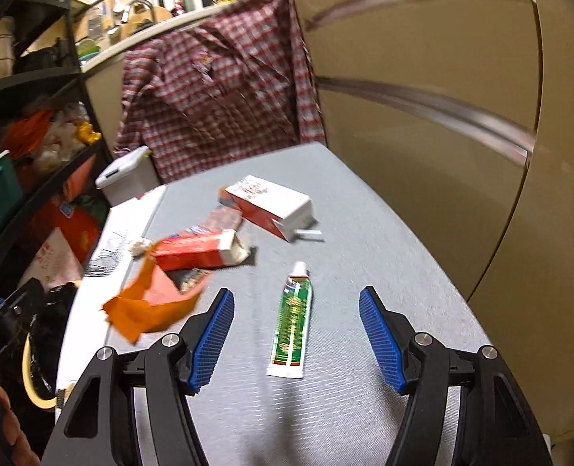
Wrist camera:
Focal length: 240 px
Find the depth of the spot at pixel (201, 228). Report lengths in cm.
36 cm
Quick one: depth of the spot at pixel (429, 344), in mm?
66 mm
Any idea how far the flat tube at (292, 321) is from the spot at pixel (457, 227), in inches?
10 in
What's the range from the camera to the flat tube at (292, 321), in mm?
208 mm
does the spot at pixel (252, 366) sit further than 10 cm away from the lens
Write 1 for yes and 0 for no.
1
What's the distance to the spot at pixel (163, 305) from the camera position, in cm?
22 cm
